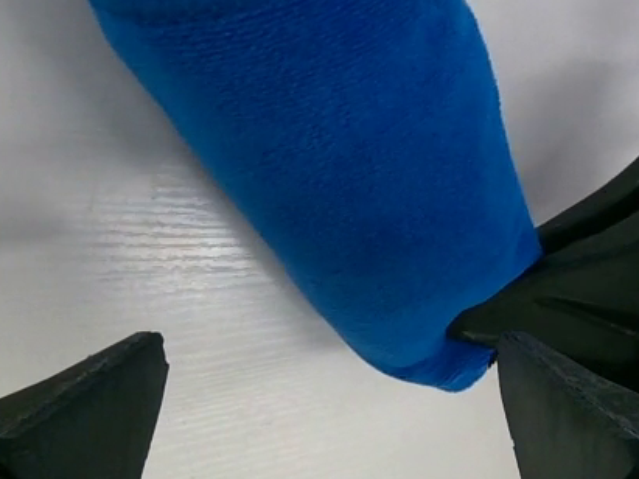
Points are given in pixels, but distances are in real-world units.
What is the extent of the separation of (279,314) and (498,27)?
13.8 centimetres

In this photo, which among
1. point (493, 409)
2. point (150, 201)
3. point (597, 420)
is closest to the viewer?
point (597, 420)

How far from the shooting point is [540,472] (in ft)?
0.38

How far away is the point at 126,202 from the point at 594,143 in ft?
0.71

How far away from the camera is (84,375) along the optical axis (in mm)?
111

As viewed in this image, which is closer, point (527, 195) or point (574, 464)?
point (574, 464)

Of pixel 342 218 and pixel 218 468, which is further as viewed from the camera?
pixel 218 468

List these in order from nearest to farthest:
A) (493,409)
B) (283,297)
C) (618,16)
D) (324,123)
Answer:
(324,123) → (283,297) → (618,16) → (493,409)

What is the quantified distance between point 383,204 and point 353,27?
4.8 cm

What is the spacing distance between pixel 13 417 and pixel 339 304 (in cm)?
11.1

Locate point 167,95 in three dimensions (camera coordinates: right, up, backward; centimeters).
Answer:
(-3.6, 3.4, -15.0)

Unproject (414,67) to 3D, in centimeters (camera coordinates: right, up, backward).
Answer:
(2.2, 4.0, -14.4)

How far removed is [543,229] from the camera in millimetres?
210

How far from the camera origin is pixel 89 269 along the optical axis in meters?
0.19

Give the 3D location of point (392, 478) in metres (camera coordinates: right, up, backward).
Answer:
(0.036, -0.119, -0.294)

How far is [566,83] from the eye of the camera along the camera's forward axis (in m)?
0.26

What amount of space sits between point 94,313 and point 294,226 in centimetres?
7.3

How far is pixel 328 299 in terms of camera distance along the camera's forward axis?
0.19m

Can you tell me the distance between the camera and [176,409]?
219 millimetres

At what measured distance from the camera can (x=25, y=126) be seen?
0.17m

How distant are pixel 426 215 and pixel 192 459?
0.440 feet

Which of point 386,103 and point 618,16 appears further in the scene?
point 618,16

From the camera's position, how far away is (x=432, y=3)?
13.9 cm
